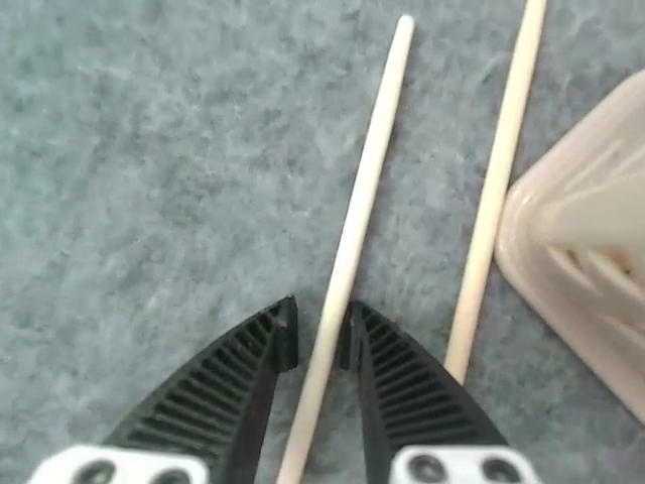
Input: How far away from the viewer does point (103, 86) sit?
Output: 15.0 cm.
Input: What's the camera's distance to the neighbour chopstick near (494, 202)?
Output: 14.2 cm.
Input: What's the distance from my viewpoint to point (513, 99)?
Output: 14.4 cm.
Input: Need to know if point (276, 307) is further from the camera than point (617, 94). True or false?
Output: False.
Input: Quick sanity check: point (603, 120) more than 30 cm out from the camera? True or false?
Output: False.
Input: Quick check: how far is the neighbour chopstick near (494, 202) from point (423, 188)?
Output: 2.2 cm.
Input: What distance is there between point (276, 307) and point (312, 81)?
Output: 7.3 cm.
Input: how far away is point (312, 81) from the camera in this shot
Output: 14.7 cm.
